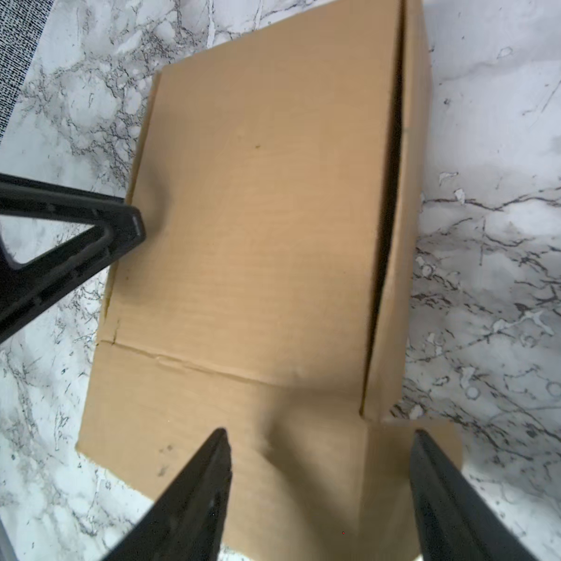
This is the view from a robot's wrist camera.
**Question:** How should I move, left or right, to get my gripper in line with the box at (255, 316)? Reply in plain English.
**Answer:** Relative to the gripper, the box at (255, 316) is on the left.

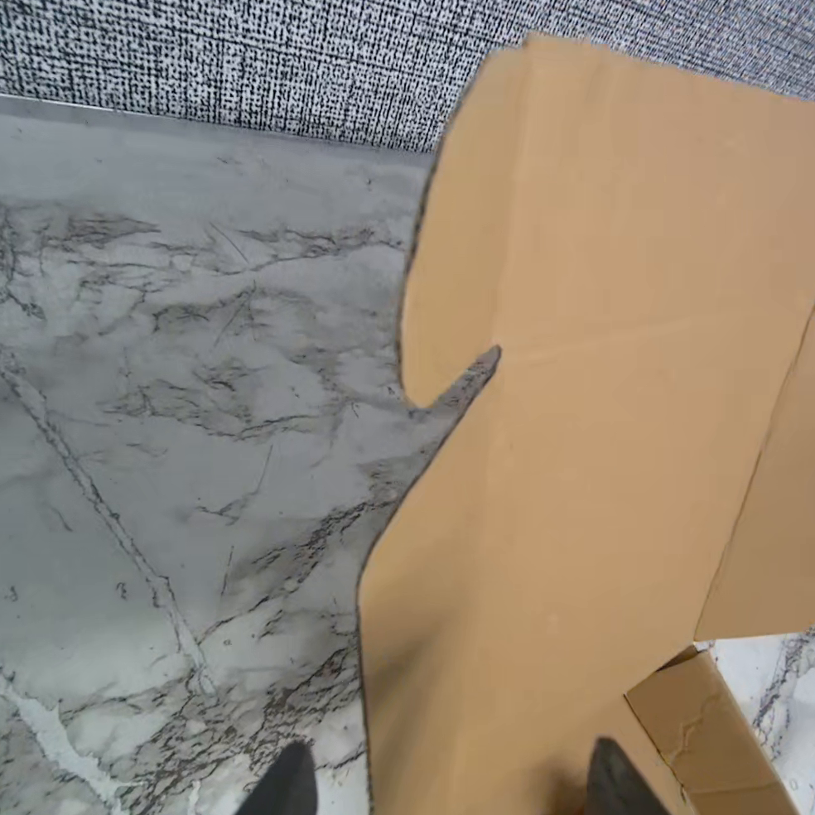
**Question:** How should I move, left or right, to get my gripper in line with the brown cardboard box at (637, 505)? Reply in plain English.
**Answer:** Relative to the gripper, the brown cardboard box at (637, 505) is on the right.

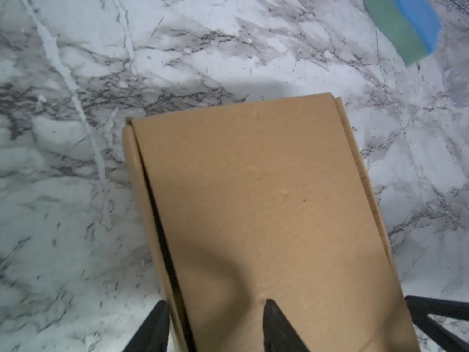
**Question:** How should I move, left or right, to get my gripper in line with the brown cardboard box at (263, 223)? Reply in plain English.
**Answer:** Relative to the gripper, the brown cardboard box at (263, 223) is on the right.

